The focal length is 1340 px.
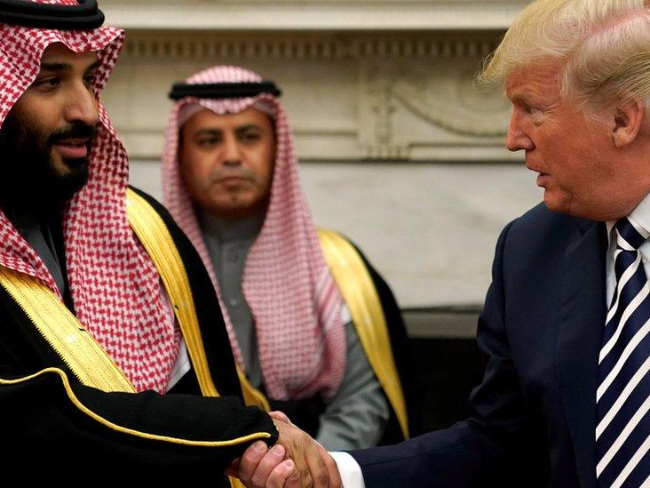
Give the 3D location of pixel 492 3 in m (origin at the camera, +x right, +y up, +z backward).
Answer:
(0.63, 0.90, -5.05)

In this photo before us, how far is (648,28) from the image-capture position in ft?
8.76

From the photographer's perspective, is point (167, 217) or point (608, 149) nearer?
point (608, 149)

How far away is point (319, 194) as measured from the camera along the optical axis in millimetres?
5451

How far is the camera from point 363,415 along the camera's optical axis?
14.5 ft

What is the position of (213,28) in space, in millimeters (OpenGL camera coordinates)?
(-429, 827, -5153)

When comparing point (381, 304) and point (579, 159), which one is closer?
point (579, 159)

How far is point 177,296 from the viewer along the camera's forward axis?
10.4 ft

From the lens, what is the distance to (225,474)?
306 cm

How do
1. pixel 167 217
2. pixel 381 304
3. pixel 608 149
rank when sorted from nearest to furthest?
pixel 608 149, pixel 167 217, pixel 381 304

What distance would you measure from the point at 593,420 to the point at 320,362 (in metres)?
1.85

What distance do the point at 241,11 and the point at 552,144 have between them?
2.57 meters

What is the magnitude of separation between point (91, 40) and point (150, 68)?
2.46 meters

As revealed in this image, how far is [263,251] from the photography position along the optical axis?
15.2ft

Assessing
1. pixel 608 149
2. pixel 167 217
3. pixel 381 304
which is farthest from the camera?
pixel 381 304

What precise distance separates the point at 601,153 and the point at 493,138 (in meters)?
2.63

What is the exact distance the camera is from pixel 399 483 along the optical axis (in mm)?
3130

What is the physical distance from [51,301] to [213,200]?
1745 millimetres

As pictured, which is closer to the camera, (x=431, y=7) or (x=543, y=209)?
(x=543, y=209)

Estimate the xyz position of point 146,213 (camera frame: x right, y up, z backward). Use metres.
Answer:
(-0.44, 0.07, -3.27)

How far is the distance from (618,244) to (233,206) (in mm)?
2070

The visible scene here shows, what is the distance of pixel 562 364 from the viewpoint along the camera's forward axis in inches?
110

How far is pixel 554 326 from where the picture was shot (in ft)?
9.39
